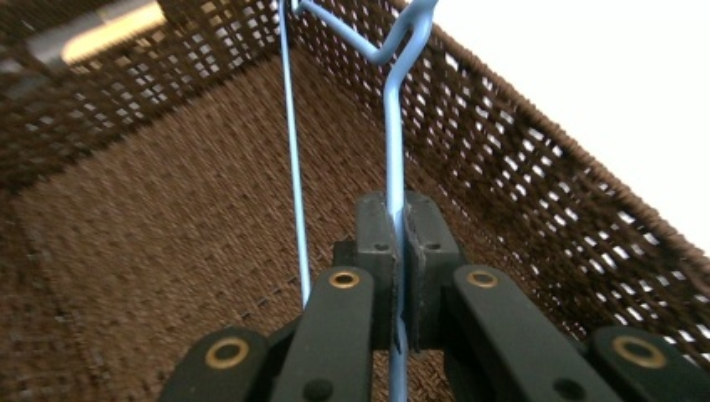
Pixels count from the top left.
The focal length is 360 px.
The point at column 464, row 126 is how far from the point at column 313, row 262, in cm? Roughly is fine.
approx 13cm
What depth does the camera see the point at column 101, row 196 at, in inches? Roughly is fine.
11in from the camera.
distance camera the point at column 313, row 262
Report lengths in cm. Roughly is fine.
I'd estimate 25cm.
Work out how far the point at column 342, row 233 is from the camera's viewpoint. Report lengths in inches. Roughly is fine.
It's about 10in away.
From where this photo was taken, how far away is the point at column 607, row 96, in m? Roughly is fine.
Close to 0.32m.
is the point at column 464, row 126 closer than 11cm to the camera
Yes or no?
No.
